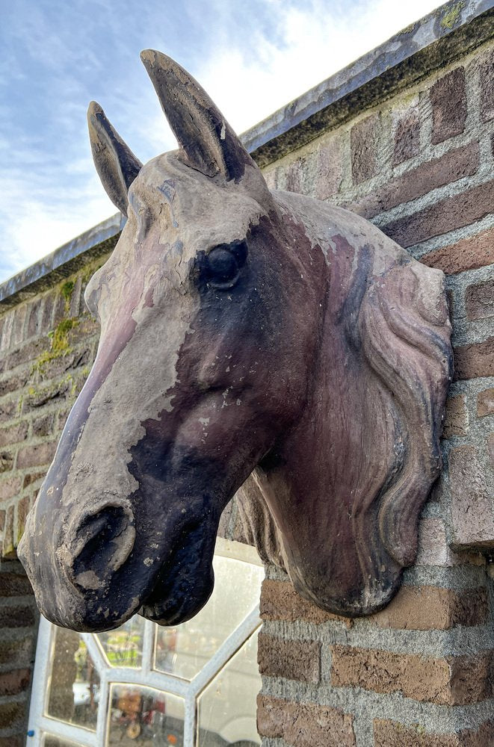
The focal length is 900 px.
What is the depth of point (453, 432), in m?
0.990
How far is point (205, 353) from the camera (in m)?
0.865
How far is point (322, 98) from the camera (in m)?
1.214
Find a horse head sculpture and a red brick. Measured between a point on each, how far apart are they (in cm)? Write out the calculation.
Horse head sculpture: pixel (238, 387), depth ≈ 87.9 cm
Red brick: pixel (414, 675), depth ≈ 95.9 cm
Difference across the image ≈ 36.0 cm
Depth difference = 95.9 - 87.9 = 8.0 cm
Distance = sqrt(difference across the image^2 + depth difference^2) = sqrt(36.0^2 + 8.0^2) = 36.9 cm
